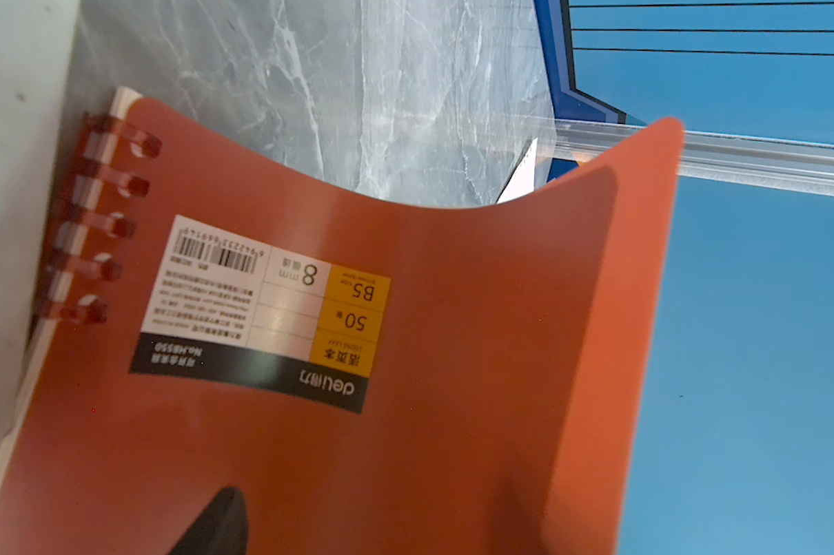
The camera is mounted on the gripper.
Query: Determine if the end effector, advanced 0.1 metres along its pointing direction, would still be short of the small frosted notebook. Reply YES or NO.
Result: NO
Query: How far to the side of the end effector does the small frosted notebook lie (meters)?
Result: left: 0.011 metres
